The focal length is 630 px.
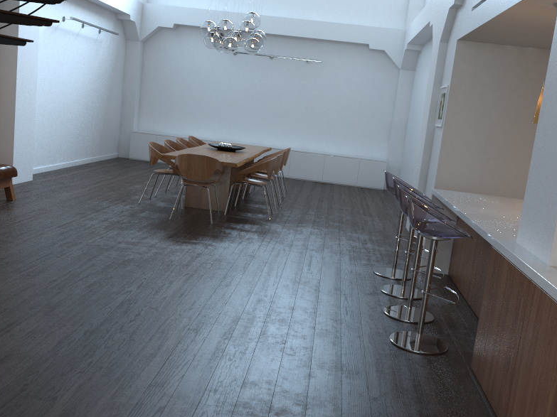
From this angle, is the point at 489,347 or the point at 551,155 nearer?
the point at 551,155

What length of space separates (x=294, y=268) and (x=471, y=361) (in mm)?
2223

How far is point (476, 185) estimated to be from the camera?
25.0 feet

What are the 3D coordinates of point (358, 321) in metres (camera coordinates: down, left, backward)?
(0.84, -0.60, -4.70)

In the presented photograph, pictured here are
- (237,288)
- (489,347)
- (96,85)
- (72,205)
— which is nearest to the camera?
(489,347)

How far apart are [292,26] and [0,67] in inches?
254

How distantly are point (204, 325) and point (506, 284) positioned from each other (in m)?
1.95

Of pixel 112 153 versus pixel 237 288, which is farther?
pixel 112 153

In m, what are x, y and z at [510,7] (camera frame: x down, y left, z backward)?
(-1.63, -1.88, -5.12)

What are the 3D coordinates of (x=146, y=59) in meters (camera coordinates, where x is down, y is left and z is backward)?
(-3.30, 2.91, -13.97)

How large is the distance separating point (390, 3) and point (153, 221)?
327 inches

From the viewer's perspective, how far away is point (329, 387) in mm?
3509

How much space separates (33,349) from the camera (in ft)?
11.7

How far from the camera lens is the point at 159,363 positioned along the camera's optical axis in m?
3.57

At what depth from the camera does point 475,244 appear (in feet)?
18.0

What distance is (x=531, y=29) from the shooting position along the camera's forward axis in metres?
6.08

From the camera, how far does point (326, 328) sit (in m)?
4.47

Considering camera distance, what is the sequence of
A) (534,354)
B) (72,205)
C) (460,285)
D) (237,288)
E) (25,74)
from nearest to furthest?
(534,354), (237,288), (460,285), (72,205), (25,74)

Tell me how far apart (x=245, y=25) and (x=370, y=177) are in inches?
233

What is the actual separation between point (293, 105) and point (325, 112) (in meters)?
0.72

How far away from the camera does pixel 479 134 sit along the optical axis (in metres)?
7.54

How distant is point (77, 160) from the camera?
38.8 ft
